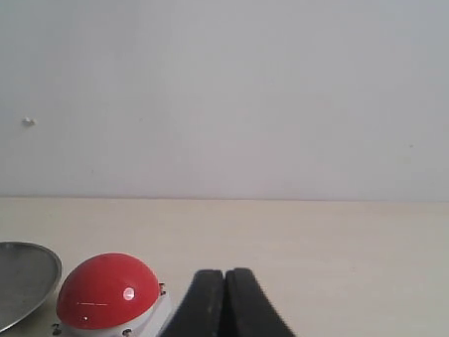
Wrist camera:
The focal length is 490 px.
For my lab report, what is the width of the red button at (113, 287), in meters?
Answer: About 0.088 meters.
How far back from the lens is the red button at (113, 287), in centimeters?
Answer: About 42.4 centimeters.
